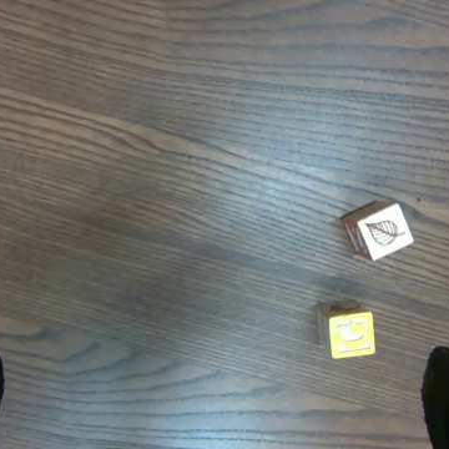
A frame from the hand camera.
Question: How far is the block at pixel (376, 225) beyond where the jaws currently end, along the gripper axis (m)?
Answer: 0.169m.

Question: hmm, the block at pixel (376, 225)... left of my hand or right?
Answer: Right.

Question: you're the gripper. is the yellow-edged cube at pixel (346, 324) less than 0.083m from your fingertips?
Answer: Nope.

